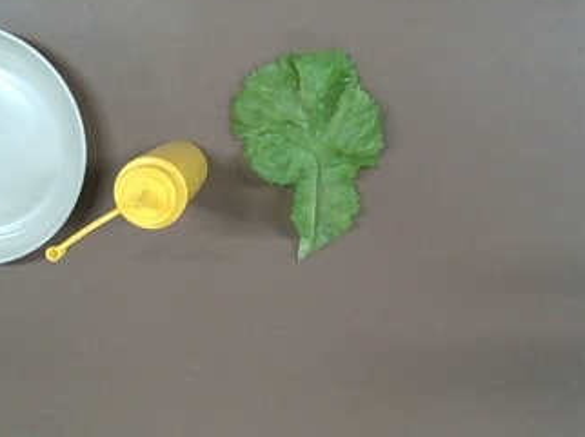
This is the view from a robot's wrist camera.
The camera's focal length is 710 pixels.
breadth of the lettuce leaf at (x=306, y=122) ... 10.7 cm
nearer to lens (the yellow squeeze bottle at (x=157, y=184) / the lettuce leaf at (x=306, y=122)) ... The yellow squeeze bottle
